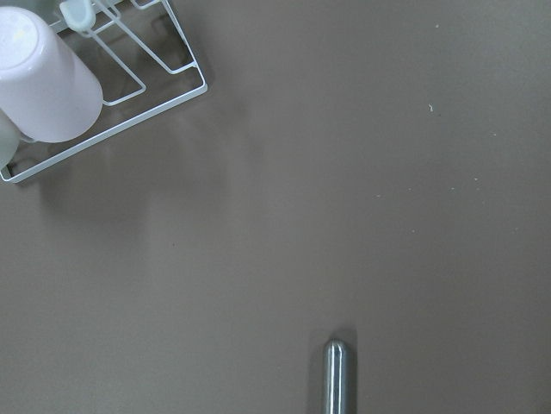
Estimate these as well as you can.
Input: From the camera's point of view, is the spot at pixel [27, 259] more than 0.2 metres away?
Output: yes
